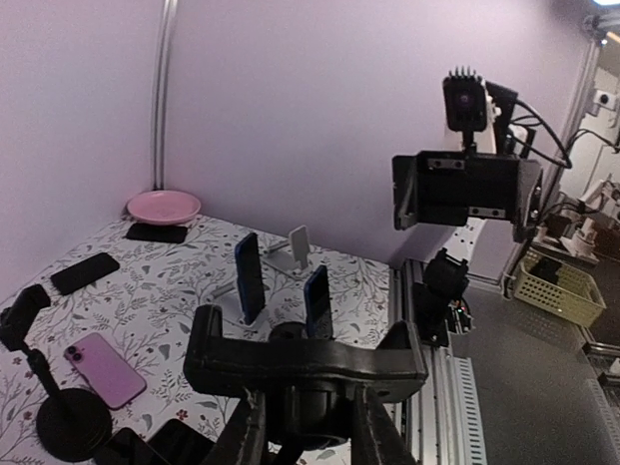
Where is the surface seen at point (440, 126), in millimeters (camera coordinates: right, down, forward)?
(297, -241, 709)

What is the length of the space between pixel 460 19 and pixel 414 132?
28.6 centimetres

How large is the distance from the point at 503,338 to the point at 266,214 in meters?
0.671

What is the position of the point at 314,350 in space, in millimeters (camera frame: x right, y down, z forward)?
(1, 34, 94)

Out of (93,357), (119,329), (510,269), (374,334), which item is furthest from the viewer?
(510,269)

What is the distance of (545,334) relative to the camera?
679 millimetres

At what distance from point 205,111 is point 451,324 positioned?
30.82 inches

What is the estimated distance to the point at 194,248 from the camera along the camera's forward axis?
0.749 metres

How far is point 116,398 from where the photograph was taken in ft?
1.256

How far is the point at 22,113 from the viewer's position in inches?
16.72

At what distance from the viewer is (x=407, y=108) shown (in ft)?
2.328

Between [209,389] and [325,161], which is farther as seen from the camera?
[325,161]

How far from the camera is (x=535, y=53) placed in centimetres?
57.5

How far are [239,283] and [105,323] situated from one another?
25.3 cm

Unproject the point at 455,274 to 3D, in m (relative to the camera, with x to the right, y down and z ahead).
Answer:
(0.270, 0.079, 0.589)

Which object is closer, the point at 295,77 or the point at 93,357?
the point at 93,357

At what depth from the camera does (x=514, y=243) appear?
2.633ft

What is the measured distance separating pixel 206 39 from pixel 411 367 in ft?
2.854

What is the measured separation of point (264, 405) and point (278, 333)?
505 millimetres

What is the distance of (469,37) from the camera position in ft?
1.979

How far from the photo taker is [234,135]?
0.830 m

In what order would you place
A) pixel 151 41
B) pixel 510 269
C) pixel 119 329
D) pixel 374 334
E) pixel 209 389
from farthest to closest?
pixel 510 269, pixel 151 41, pixel 374 334, pixel 119 329, pixel 209 389

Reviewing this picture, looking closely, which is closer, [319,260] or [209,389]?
[209,389]
